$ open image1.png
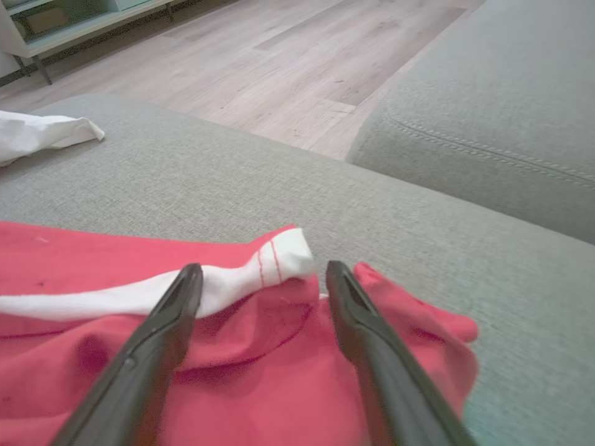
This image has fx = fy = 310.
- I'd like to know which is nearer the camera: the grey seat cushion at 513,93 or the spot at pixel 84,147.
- The spot at pixel 84,147
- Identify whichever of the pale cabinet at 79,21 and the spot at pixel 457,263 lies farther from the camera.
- The pale cabinet at 79,21
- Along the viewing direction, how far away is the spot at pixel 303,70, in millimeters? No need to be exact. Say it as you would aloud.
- One thousand three hundred two millimetres
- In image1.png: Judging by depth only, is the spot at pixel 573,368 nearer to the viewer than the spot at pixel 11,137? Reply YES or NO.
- YES
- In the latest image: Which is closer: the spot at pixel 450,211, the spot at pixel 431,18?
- The spot at pixel 450,211
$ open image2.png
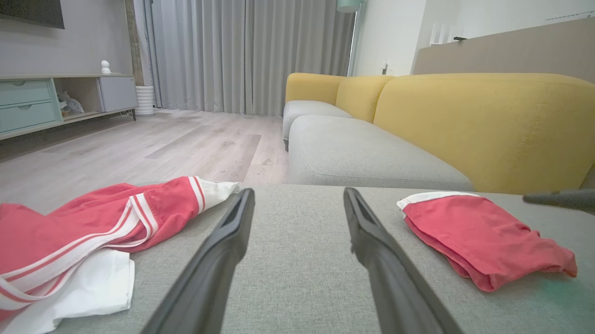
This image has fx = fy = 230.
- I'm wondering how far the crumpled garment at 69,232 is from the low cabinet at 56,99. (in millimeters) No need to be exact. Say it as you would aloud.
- Two thousand eighty-eight millimetres
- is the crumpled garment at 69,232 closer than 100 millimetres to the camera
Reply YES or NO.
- NO
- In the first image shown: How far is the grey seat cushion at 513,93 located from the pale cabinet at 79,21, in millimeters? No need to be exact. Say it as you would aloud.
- Two thousand eighty-eight millimetres
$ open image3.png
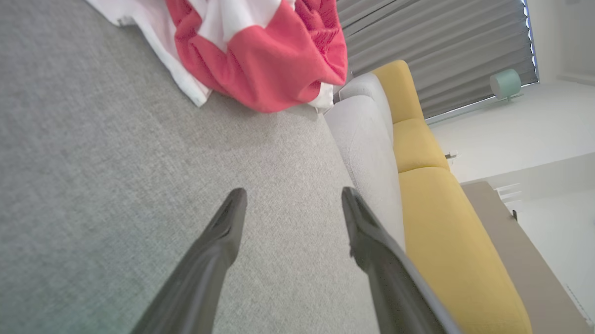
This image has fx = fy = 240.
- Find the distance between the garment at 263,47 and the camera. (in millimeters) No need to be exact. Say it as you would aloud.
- One hundred twenty-nine millimetres
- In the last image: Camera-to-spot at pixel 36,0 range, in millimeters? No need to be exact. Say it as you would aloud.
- One hundred millimetres
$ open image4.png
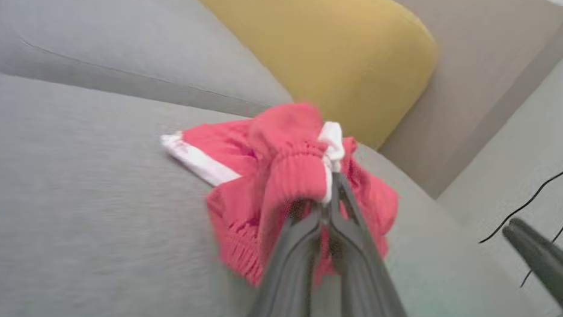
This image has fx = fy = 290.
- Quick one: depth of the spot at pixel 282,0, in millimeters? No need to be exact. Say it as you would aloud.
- Eight hundred thirty-nine millimetres
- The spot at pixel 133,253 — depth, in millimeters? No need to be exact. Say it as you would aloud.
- One hundred eighty-two millimetres
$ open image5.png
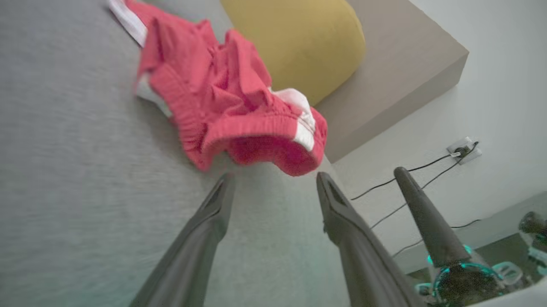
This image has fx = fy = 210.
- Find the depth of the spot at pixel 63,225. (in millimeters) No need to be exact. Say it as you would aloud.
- Ninety-two millimetres
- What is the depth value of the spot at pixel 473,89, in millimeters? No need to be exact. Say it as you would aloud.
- Seven hundred seven millimetres
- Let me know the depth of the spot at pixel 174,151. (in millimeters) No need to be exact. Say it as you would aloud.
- One hundred seventy millimetres
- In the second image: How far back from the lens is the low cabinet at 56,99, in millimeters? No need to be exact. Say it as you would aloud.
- One thousand five hundred forty-eight millimetres
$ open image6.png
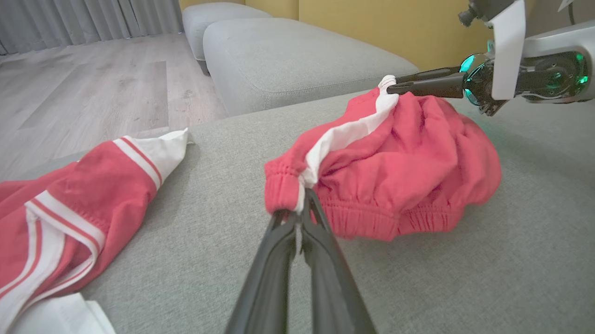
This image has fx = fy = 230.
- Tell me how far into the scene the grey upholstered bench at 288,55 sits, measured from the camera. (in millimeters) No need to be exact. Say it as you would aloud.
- Six hundred seventy-five millimetres
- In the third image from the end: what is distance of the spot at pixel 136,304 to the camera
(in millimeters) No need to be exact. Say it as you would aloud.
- One hundred sixty millimetres
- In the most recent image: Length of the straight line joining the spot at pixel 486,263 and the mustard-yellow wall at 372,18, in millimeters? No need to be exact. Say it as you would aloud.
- One thousand five millimetres
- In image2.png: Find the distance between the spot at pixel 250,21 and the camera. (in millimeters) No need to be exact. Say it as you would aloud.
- Three thousand one hundred twenty-one millimetres
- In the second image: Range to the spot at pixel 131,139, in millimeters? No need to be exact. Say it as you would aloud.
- One thousand eight hundred ninety-eight millimetres
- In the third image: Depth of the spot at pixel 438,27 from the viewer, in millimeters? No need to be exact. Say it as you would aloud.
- Two thousand nine hundred forty-nine millimetres
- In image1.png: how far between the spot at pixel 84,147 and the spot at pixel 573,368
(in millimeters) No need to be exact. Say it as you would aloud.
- Three hundred sixty-six millimetres
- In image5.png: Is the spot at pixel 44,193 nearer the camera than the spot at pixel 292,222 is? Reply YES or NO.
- YES
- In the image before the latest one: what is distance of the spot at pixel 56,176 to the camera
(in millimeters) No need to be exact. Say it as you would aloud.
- Ninety-nine millimetres
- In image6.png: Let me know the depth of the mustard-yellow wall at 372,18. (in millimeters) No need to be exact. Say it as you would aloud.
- Nine hundred ten millimetres
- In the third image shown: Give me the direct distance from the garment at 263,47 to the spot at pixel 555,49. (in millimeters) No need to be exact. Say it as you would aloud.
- Four thousand thirty-four millimetres
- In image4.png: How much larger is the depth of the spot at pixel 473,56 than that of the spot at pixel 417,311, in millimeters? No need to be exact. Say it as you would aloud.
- Four hundred seventeen millimetres
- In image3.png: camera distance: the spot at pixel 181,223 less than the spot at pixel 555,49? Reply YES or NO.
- YES
